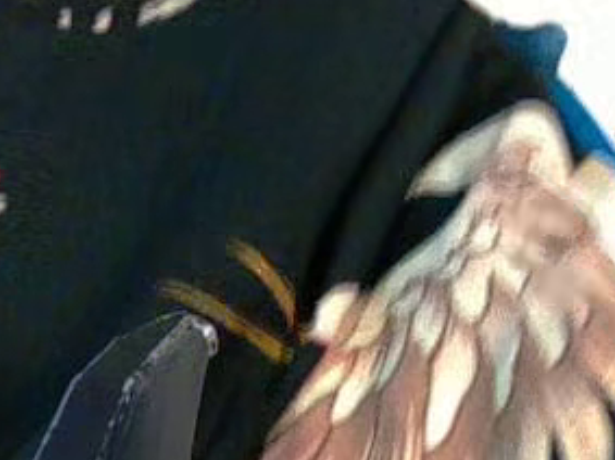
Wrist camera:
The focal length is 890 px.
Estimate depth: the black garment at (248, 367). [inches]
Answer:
5.3 inches.
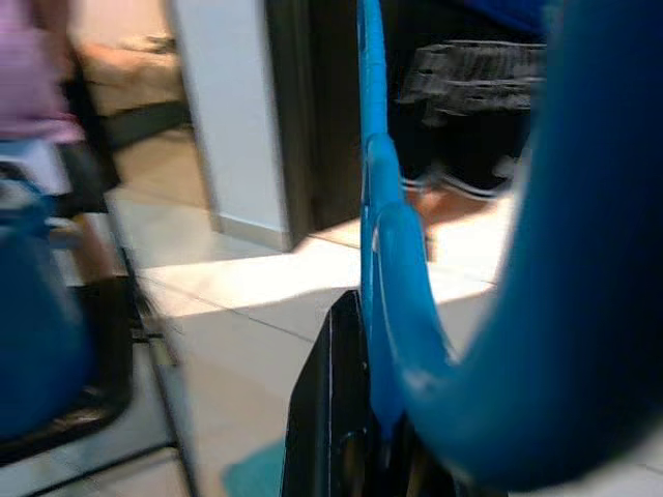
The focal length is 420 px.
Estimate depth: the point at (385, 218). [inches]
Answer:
2.8 inches.
